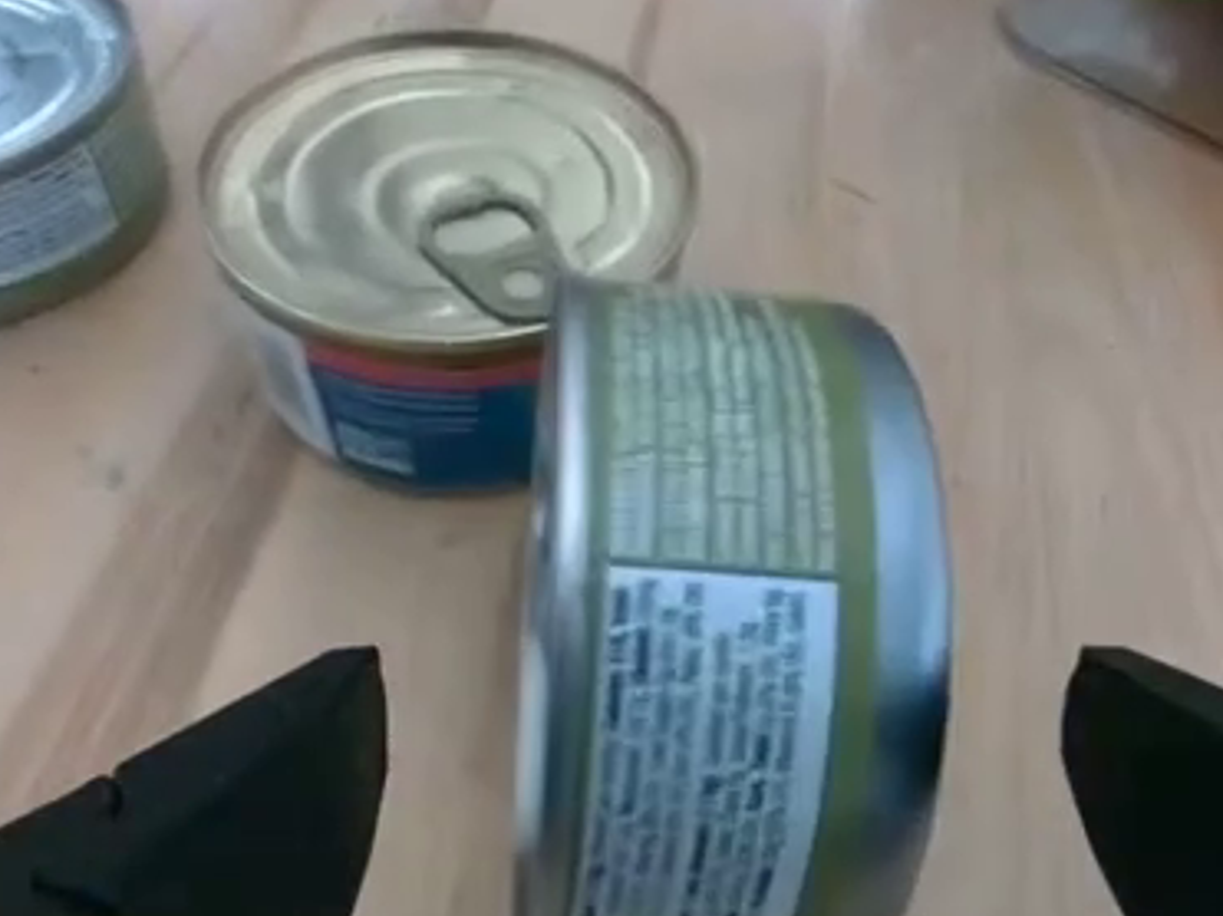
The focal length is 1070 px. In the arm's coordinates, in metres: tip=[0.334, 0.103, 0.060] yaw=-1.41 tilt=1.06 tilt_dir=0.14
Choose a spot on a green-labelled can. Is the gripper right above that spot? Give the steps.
Green-labelled can: pixel (716, 654)
Where the gripper would land: (717, 681)
Gap right in the image ≈ -0.002 m
Gap up in the image ≈ -0.006 m (measured parallel to the ground, though from here the point appears above the landing spot)
Image right, in the arm's axes = (cos(yaw), sin(yaw)) = (cos(-1.41), sin(-1.41)) = (0.160, -0.987)
Image up, in the arm's axes = (-sin(yaw), cos(yaw)) = (0.987, 0.160)
Move = gap right * image right + gap up * image up = -0.002 * (0.160, -0.987) + (-0.006) * (0.987, 0.160) = (-0.006, 0.001) m
Target = tip + move = (0.334, 0.103) + (-0.006, 0.001) = (0.328, 0.104) m
Length of the move = sqrt((-0.006)^2 + 0.001^2) = 0.006 m
Lined up (within 0.02 m)? 0.006 < 0.02, so yes
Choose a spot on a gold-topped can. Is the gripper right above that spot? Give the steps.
Gold-topped can: pixel (440, 235)
Where the gripper would land: (717, 681)
Gap right in the image ≈ -0.039 m
Gap up in the image ≈ 0.091 m
Image right, in the arm's axes = (cos(yaw), sin(yaw)) = (cos(-1.41), sin(-1.41)) = (0.160, -0.987)
Image up, in the arm's axes = (-sin(yaw), cos(yaw)) = (0.987, 0.160)
Move = gap right * image right + gap up * image up = -0.039 * (0.160, -0.987) + 0.091 * (0.987, 0.160) = (0.084, 0.053) m
Target = tip + move = (0.334, 0.103) + (0.084, 0.053) = (0.418, 0.156) m
Length of the move = sqrt(0.084^2 + 0.053^2) = 0.099 m
Lined up (within 0.02 m)? 0.099 >= 0.02, so no
